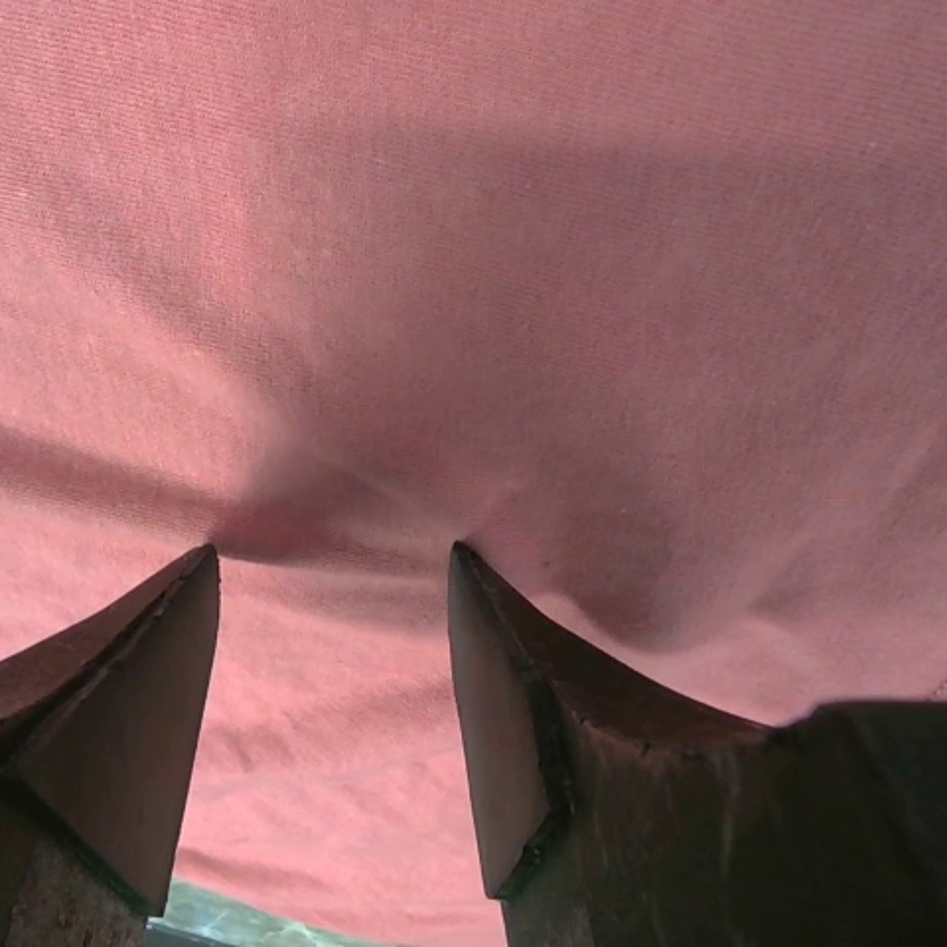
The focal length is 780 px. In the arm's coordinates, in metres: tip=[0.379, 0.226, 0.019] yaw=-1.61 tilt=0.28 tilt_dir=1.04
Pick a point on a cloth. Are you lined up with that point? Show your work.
Cloth: pixel (344, 237)
Spot straight below the gripper: (340, 542)
Gap right in the image ≈ 0.002 m
Gap up in the image ≈ 0.064 m
Image right, in the arm's axes = (cos(yaw), sin(yaw)) = (cos(-1.61), sin(-1.61)) = (-0.039, -0.999)
Image up, in the arm's axes = (-sin(yaw), cos(yaw)) = (0.999, -0.039)
Move = gap right * image right + gap up * image up = 0.002 * (-0.039, -0.999) + 0.064 * (0.999, -0.039) = (0.064, -0.004) m
New position = tip + move = (0.379, 0.226) + (0.064, -0.004) = (0.443, 0.222) m
Length of the move = sqrt(0.064^2 + (-0.004)^2) = 0.064 m
Lined up (within 0.02 m)? 0.064 >= 0.02, so no
